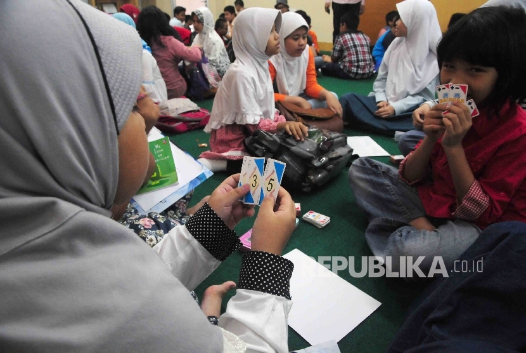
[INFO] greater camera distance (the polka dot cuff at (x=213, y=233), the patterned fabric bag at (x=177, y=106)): the patterned fabric bag
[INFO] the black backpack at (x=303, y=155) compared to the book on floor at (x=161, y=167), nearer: the book on floor
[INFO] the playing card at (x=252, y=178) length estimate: 9 centimetres
